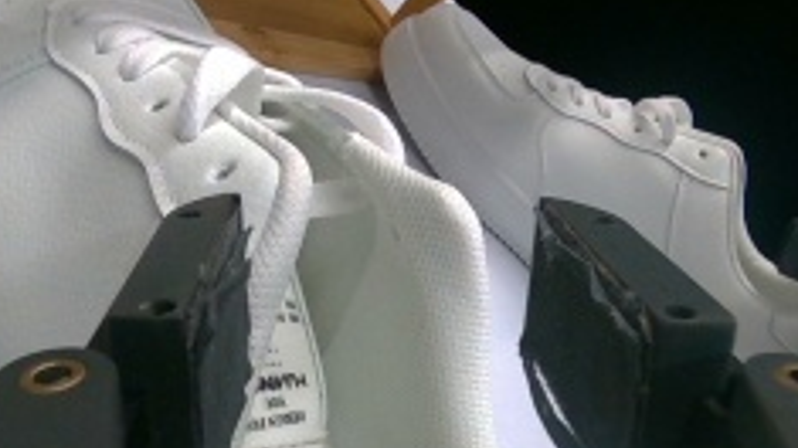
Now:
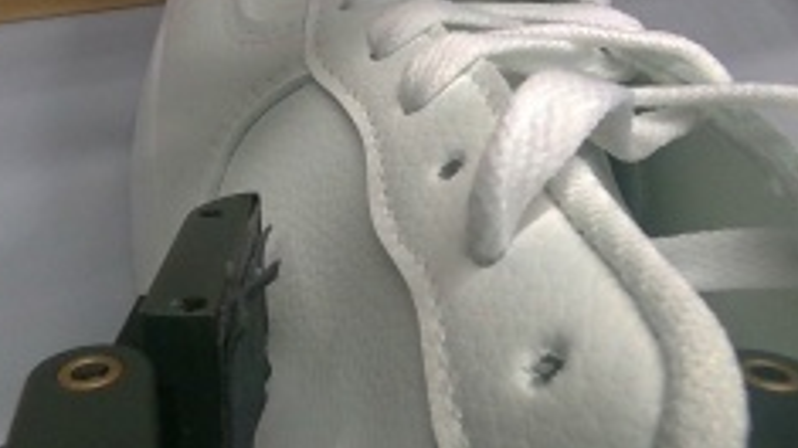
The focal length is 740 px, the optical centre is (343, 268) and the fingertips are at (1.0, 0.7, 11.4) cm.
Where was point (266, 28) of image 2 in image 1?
[11, 29]
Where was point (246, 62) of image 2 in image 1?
out of view
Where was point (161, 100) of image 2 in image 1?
out of view
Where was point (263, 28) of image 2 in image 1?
[8, 28]
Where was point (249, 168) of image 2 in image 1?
out of view
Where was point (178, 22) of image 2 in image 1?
out of view
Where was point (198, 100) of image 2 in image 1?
out of view
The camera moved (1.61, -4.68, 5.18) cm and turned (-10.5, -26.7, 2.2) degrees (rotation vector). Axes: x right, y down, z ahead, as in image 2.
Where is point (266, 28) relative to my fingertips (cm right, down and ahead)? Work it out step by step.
Match in image 1: (11, 29)
Lens distortion: small
Without the rotation = (11, 29) rotated by (10.5, 26.7, -2.2) degrees = (355, -96)
Parallax in y = -96 - 28 = -124 px
Pixels from centre = -96 - 268 = -364 px
Depth = (focal length × move down - pixels from centre × move ahead) / parallax = (740 × (-4.68) - (-364) × 5.18) / (-124) = (-3463.2 - (-1885.52)) / (-124) = -1577.68 / (-124) = 12.7 cm
Right of the camera = (x - centre x) × depth / focal length = (266 - 343) × 12.7 / 740 = -1.3 cm
Down from the camera = (y - centre y) × depth / focal length = (28 - 268) × 12.7 / 740 = -4.1 cm
Offset = (right, down, depth) - fingertips = (-1.3, -4.1, 12.7) - (1.0, 0.7, 11.4) = (-2.3, -4.8, 1.3) cm
Would the fingertips close on that exact spot? no
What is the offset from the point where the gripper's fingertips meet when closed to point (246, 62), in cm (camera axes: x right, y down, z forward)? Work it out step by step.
Match in image 1: out of view, so can't triangulate
Estimated depth ≈ 11.9 cm
Right of the camera = (x - centre x) × depth / focal length = (246 - 343) × 11.9 / 740 = -1.6 cm
Down from the camera = (y - centre y) × depth / focal length = (62 - 268) × 11.9 / 740 = -3.3 cm
Offset = (right, down, depth) - fingertips = (-1.6, -3.3, 11.9) - (1.0, 0.7, 11.4) = (-2.6, -4.0, 0.5) cm
Would the fingertips close on that exact spot? no
